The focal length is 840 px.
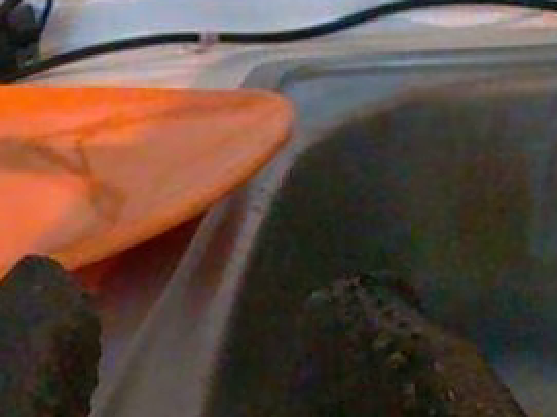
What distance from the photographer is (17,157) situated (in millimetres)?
315

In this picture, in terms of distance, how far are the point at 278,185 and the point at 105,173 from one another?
6.3 centimetres

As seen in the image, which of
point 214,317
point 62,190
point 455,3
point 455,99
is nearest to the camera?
point 214,317

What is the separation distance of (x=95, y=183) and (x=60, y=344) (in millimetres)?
215

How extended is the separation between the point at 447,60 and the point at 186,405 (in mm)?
281

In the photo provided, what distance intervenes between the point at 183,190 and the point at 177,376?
0.246 feet

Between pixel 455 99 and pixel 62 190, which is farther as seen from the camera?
pixel 455 99

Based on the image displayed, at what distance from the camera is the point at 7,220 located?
261 mm

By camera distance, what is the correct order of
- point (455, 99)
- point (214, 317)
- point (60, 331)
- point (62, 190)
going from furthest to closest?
point (455, 99)
point (62, 190)
point (214, 317)
point (60, 331)

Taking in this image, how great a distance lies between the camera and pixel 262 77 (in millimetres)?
409

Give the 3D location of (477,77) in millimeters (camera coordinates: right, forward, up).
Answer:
(88, 393, 59)

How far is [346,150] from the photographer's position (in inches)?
13.93

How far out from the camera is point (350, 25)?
1.560 feet

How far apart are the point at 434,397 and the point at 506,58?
0.36 meters

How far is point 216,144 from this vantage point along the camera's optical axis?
28.3 centimetres

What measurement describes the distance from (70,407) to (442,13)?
0.42 m

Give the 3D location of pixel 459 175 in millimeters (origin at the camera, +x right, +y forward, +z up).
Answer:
(79, 389, 14)

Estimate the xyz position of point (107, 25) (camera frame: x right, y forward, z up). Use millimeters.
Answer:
(-104, 494, 111)

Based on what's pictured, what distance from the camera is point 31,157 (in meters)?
0.31

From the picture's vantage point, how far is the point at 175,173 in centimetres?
27.3

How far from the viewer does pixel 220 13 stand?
484 mm

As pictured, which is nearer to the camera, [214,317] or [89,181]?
[214,317]
